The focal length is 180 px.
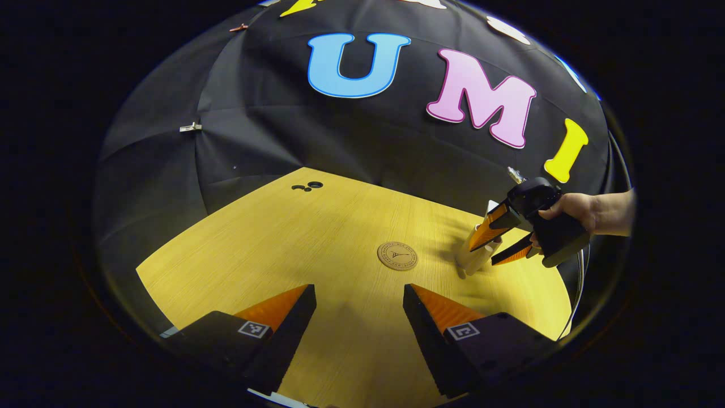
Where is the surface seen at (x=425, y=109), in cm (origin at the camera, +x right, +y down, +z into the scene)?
(18.9, -33.5, 44.2)

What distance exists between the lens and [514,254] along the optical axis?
8.99 inches

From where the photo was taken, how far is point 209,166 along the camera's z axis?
51.5 centimetres

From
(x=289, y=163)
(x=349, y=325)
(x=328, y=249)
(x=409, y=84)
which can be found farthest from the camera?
(x=289, y=163)

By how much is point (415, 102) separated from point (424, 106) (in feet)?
0.10

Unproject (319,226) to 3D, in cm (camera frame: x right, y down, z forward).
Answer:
(-9.6, 4.7, 40.3)

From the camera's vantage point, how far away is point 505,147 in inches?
16.81

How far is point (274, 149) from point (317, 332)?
0.69 m

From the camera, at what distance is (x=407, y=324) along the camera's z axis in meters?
0.21

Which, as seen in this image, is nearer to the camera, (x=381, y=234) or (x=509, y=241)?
(x=381, y=234)

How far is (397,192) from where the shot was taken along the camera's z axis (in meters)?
0.66

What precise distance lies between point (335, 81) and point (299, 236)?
52.1 centimetres

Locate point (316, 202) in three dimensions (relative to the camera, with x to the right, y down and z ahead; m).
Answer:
(-0.126, -0.020, 0.497)

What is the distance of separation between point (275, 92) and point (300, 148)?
283 mm

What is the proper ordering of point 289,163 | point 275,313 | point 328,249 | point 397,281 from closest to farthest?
point 275,313
point 397,281
point 328,249
point 289,163

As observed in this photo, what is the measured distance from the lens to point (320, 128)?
573 mm

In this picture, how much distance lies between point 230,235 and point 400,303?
363 millimetres

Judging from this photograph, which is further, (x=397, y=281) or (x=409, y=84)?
(x=409, y=84)

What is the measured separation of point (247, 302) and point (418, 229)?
0.43 m

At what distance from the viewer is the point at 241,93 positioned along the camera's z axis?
45.9cm

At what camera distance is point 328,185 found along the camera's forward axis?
1.984 ft

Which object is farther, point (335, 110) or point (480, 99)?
point (335, 110)

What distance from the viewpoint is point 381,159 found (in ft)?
1.97
